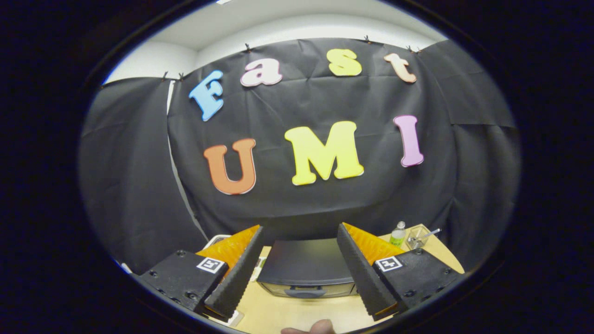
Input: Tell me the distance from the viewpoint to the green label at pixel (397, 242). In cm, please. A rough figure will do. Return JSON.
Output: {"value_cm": 40}
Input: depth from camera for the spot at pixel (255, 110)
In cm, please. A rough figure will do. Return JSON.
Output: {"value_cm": 67}
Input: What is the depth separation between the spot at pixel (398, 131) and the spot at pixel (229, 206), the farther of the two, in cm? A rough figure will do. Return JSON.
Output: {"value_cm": 10}
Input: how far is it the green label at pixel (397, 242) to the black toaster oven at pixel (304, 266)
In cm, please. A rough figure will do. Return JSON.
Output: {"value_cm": 35}
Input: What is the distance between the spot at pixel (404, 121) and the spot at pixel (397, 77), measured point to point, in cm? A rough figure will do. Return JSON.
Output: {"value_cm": 34}
